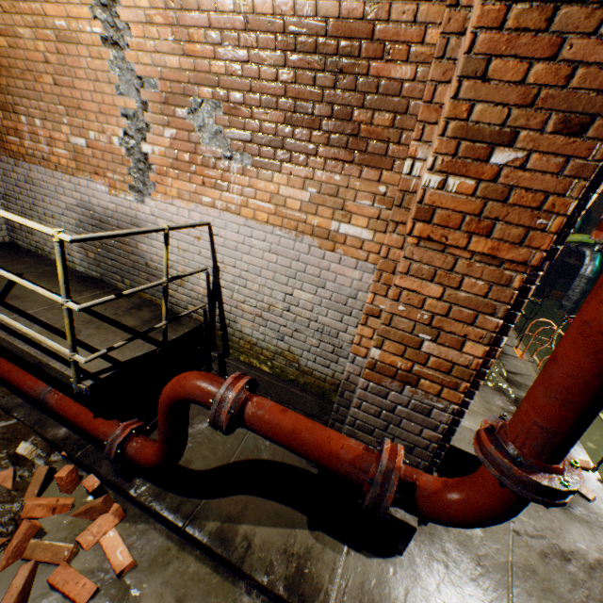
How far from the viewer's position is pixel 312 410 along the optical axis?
3289 millimetres

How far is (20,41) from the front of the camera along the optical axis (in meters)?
3.14

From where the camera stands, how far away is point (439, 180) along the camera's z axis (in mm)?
1614

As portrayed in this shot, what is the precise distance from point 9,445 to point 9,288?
179 centimetres

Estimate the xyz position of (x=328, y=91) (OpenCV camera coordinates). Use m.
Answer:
(0.20, -1.53, 2.20)

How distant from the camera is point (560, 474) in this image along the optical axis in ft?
4.05

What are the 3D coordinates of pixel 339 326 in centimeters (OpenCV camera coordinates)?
(37, 25, 296)

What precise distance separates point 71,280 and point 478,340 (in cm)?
469

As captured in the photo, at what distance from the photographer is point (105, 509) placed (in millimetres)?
2465

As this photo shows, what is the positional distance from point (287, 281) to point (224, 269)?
76 cm

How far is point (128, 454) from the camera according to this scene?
2.55m

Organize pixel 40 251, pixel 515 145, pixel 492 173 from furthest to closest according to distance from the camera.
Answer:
pixel 40 251
pixel 492 173
pixel 515 145

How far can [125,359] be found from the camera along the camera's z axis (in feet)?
9.26

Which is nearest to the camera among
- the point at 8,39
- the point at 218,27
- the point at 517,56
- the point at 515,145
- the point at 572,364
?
the point at 572,364

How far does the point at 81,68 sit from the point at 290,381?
3.86m

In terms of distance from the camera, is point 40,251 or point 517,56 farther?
point 40,251

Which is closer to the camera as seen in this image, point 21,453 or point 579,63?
point 579,63

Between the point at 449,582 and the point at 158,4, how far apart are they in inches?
198

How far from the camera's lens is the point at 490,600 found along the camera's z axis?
7.63 feet

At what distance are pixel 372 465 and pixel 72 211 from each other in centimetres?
460

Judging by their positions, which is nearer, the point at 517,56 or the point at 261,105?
the point at 517,56

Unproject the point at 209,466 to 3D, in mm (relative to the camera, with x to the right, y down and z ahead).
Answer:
(-883, 1589, 2896)

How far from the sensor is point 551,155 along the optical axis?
137 cm
